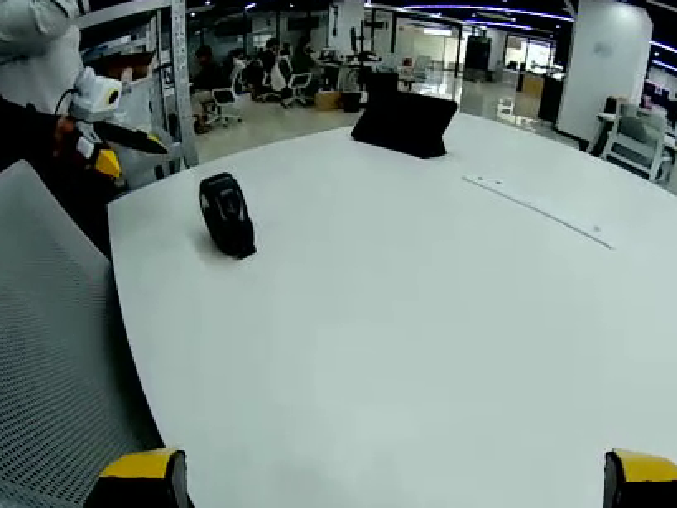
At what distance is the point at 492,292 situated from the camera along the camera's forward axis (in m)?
0.343

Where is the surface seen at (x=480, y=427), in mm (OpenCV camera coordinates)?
(101, 126, 217)

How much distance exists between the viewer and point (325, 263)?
0.394 meters

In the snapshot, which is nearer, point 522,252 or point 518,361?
point 518,361

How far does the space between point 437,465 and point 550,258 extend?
318mm

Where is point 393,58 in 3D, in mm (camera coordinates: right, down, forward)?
(771, -3169, 4990)

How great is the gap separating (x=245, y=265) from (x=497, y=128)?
97.2cm

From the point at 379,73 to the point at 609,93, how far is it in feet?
10.644

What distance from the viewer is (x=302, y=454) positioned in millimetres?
210

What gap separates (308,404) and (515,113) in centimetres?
529.7

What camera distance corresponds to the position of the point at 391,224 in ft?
1.530

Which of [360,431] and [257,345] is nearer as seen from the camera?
[360,431]

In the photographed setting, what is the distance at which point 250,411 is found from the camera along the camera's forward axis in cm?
24.1

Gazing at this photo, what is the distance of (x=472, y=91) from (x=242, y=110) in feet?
11.476

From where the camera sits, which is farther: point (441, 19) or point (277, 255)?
point (441, 19)

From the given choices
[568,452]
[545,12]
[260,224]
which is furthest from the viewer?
[545,12]

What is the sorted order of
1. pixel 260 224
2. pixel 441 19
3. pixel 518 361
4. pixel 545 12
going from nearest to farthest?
pixel 518 361, pixel 260 224, pixel 545 12, pixel 441 19

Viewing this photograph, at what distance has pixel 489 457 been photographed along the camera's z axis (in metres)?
0.196

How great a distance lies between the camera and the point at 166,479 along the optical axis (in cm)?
7.7

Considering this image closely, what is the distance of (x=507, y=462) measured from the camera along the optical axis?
0.623ft

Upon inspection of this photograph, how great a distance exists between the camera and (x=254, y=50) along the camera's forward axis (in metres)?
4.962

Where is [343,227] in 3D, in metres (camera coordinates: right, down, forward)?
(0.006, -0.035, 0.462)

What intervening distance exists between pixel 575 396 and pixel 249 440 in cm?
26.3
